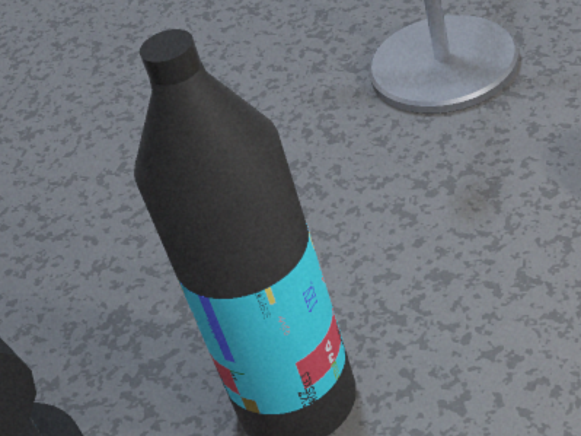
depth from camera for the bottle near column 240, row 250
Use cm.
67.0 cm
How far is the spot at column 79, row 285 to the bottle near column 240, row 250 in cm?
33.8 cm
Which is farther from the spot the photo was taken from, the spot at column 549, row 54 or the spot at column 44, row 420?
The spot at column 549, row 54
